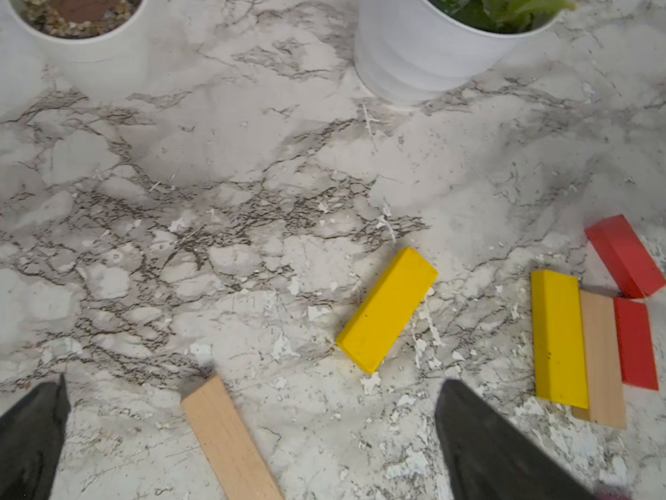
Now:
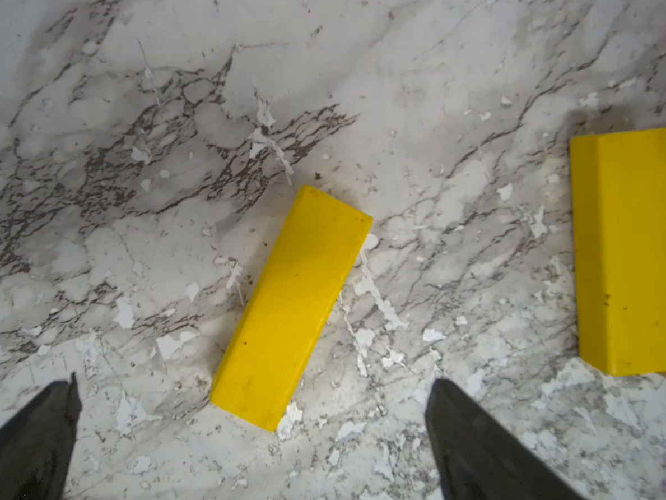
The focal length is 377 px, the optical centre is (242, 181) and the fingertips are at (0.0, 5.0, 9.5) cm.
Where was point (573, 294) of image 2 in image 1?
[532, 357]
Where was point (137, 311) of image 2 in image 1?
[301, 287]
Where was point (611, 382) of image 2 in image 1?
[553, 419]
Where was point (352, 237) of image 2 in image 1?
[427, 278]
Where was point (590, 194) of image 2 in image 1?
[540, 299]
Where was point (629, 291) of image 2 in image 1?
[560, 354]
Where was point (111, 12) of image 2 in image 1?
[324, 140]
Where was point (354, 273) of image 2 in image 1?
[420, 306]
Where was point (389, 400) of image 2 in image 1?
[430, 388]
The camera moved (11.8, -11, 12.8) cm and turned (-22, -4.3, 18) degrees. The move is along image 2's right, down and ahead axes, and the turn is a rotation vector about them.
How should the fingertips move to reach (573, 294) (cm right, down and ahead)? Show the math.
Same point in image 1: (532, 357)
Lens distortion: small
With the camera's turn undone = (532, 357) rotated by (22, 4.3, -18) degrees = (581, 109)
Parallax in y = 109 − 294 = -185 px
Pixels from centre = 109 − 181 = -72 px
Depth = (focal length × move down − pixels from centre × move ahead) ÷ parallax = (377 × (-11) − (-72) × 12.8) ÷ (-185) = (-4147 − (-921.6)) ÷ (-185) = -3225.4 ÷ (-185) = 17.4 cm
Right of the camera ≈ 15.3 cm
Down from the camera ≈ 4.9 cm
Offset = (right, down, depth) − fingertips = (15.3, 4.9, 17.4) − (0.0, 5.0, 9.5) = (15.3, -0.1, 7.9) cm
Is that point where the fingertips would close? no
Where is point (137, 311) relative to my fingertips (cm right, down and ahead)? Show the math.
Same point in image 1: (301, 287)
Lens distortion: small
With the camera's turn undone = (301, 287) rotated by (22, 4.3, -18) degrees = (336, 114)
Parallax in x = 336 − 137 = 199 px
Pixels from centre = 336 − 242 = 94 px
Depth = (focal length × move right − pixels from centre × move ahead) ÷ parallax = (377 × 11.8 − 94 × 12.8) ÷ 199 = (4448.6 − 1203.2) ÷ 199 = 3245.4 ÷ 199 = 16.3 cm
Right of the camera ≈ -4.6 cm
Down from the camera ≈ 5.3 cm
Offset = (right, down, depth) − fingertips = (-4.6, 5.3, 16.3) − (0.0, 5.0, 9.5) = (-4.6, 0.3, 6.8) cm
Is that point where the fingertips would close? no
